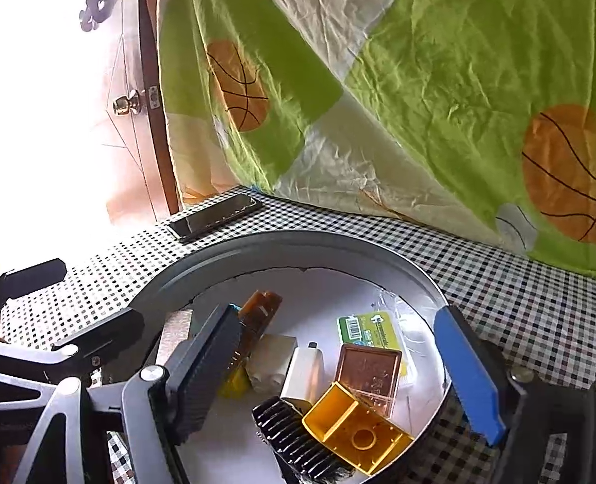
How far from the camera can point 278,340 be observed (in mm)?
242

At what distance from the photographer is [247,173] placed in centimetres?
56.1

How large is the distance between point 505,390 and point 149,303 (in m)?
0.282

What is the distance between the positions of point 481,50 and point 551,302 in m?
0.285

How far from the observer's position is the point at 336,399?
16.0cm

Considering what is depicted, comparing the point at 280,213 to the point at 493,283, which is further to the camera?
the point at 280,213

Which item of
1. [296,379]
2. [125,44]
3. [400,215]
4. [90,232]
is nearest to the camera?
[296,379]

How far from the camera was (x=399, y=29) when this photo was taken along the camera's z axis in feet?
0.933

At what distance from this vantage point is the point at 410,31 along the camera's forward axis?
0.279 metres

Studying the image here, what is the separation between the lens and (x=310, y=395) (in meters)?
0.189

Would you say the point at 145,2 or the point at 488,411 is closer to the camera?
the point at 488,411

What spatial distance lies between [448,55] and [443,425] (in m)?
0.352

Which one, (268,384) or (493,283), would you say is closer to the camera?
(268,384)

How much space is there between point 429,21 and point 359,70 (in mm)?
114

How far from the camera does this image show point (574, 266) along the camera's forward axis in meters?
0.292

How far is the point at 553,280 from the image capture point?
29.0 cm

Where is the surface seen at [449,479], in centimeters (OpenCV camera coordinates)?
(9.5, 16.3, 15.1)

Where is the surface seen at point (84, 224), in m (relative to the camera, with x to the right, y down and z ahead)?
(-0.876, -0.057, 1.077)

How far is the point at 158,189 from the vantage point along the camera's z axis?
770 millimetres

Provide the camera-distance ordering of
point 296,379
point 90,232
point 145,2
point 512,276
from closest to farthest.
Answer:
point 296,379 < point 512,276 < point 145,2 < point 90,232

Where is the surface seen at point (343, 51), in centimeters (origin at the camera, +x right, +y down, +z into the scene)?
(5.2, -24.1, 34.7)

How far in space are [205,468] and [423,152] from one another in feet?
1.309

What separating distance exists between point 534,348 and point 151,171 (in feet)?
2.800
